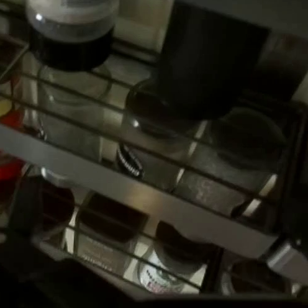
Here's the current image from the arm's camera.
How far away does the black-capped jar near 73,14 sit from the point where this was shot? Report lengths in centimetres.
19.6 centimetres
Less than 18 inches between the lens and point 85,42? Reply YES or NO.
YES
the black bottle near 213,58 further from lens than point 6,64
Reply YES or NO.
NO
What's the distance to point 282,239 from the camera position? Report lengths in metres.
0.213 metres
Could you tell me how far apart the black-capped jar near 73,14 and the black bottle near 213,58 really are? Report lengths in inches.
2.5 inches
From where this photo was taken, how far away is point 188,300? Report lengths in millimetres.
99 millimetres
